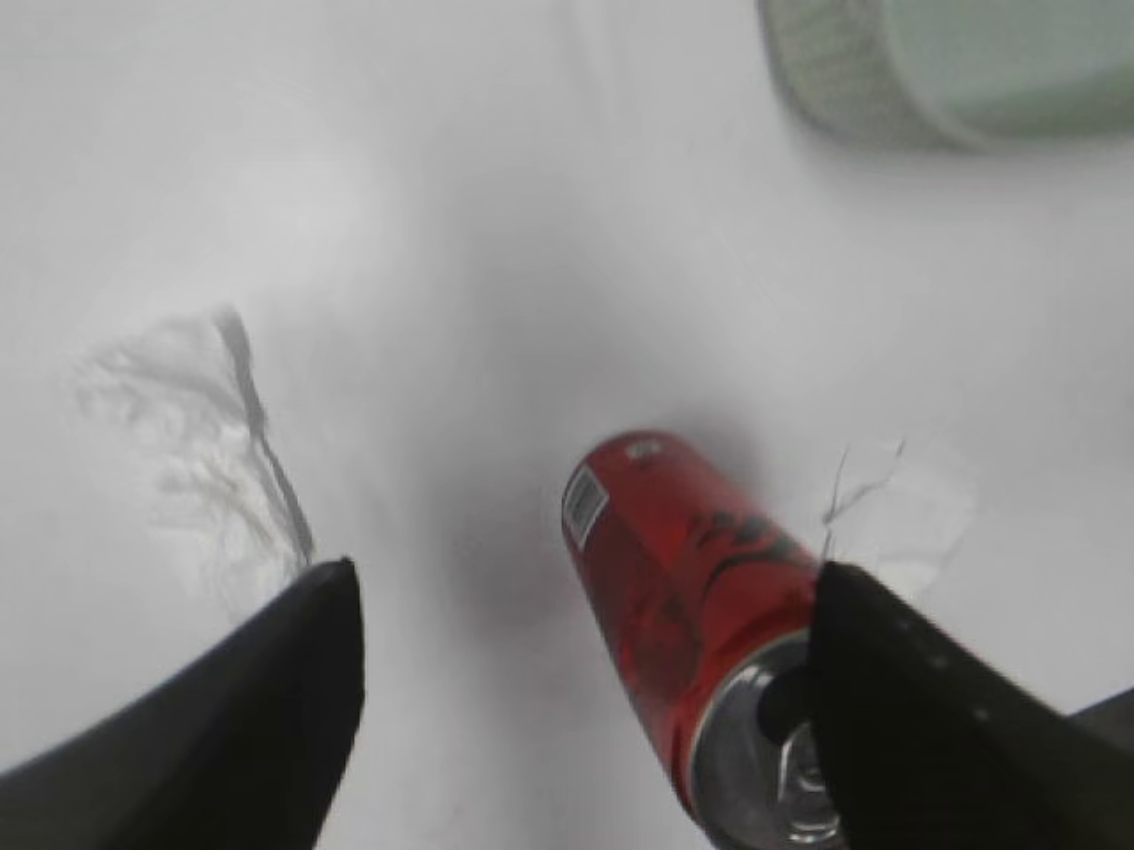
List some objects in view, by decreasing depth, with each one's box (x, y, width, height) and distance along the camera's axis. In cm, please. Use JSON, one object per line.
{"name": "white crumpled tissue", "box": [74, 308, 240, 314], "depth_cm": 25.1}
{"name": "green container", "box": [762, 0, 372, 149], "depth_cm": 19.8}
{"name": "red soda can", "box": [562, 432, 283, 418], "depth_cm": 18.7}

